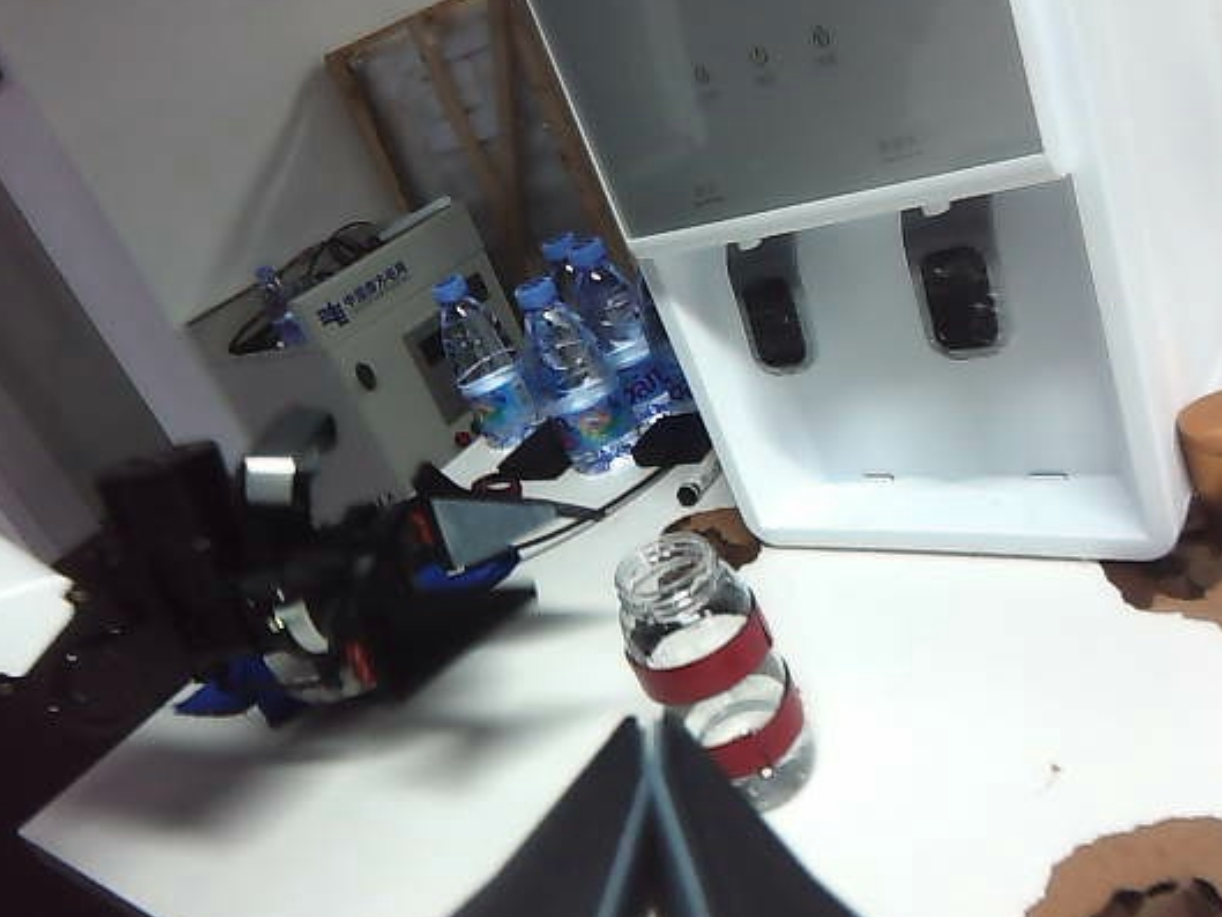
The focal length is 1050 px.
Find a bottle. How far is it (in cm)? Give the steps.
Pixel: (481, 354)
Opposite edges: (454, 374), (509, 349)
Size in pixels = √((509 − 454)² + (374 − 349)²) = 60 px
Actual size ≈ 5.9 cm
Distance = focal length × actual size / size in pixels = 1050 × 5.9 / 60 = 103.2 cm
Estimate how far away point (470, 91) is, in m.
2.363
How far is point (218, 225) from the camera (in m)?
2.452
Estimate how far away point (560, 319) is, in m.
0.836
